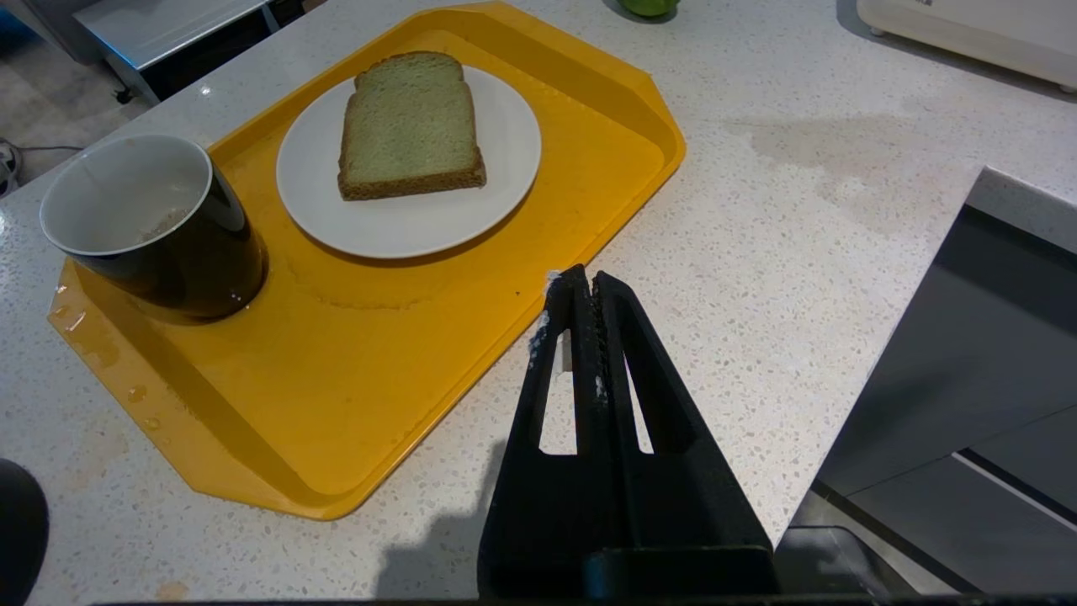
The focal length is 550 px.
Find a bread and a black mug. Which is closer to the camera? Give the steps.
Bread: at (409, 148), depth ≈ 41.3 cm
Black mug: at (144, 215), depth ≈ 34.7 cm
Compare the depths: 34.7 < 41.3
Closer: black mug
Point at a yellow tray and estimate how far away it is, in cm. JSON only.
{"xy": [286, 396], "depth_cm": 34.6}
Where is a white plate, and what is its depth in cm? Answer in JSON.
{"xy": [409, 225], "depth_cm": 39.9}
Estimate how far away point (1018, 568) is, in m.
0.818
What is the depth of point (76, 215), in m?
0.311
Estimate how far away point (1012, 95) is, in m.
0.479
